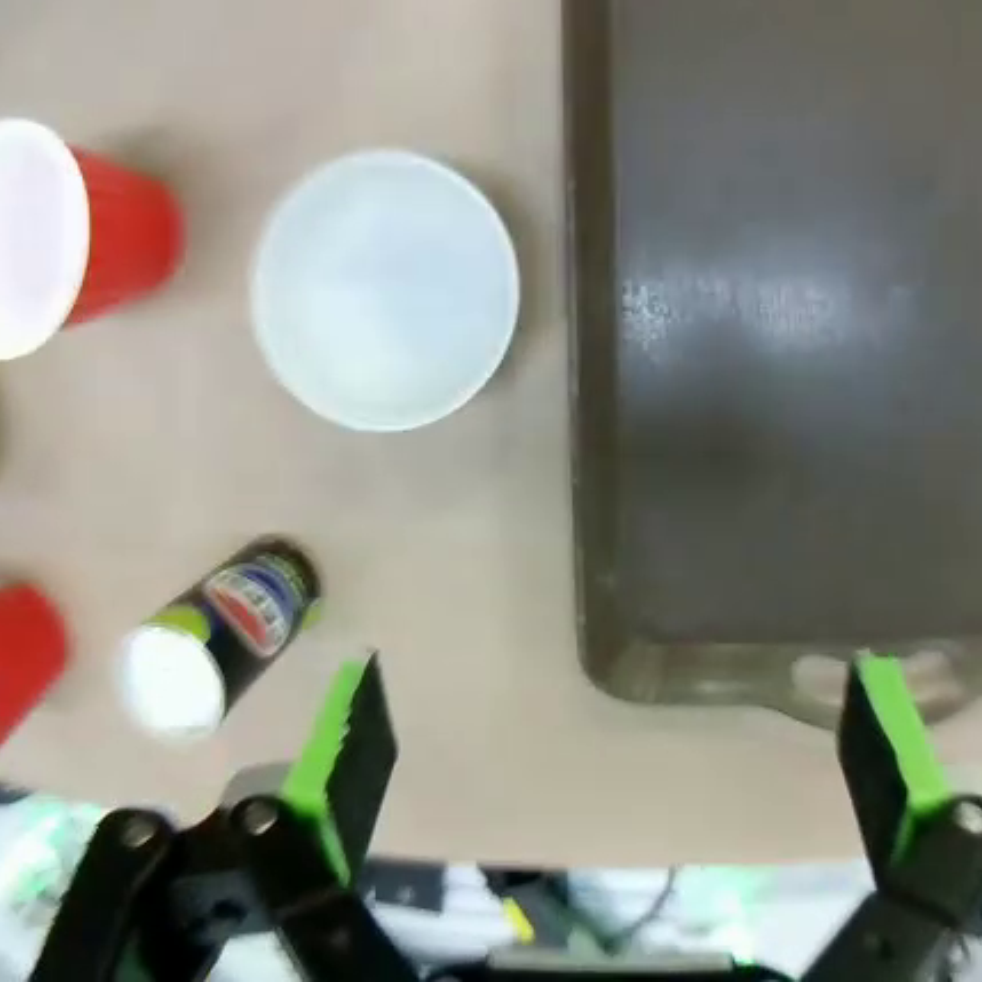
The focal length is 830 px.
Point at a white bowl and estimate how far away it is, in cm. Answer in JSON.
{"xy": [383, 312], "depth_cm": 37.4}
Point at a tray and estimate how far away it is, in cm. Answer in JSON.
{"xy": [873, 202], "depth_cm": 34.9}
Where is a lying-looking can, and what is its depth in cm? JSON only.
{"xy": [220, 632], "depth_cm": 31.1}
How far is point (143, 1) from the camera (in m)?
0.352
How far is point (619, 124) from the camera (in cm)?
35.0
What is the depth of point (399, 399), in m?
0.376
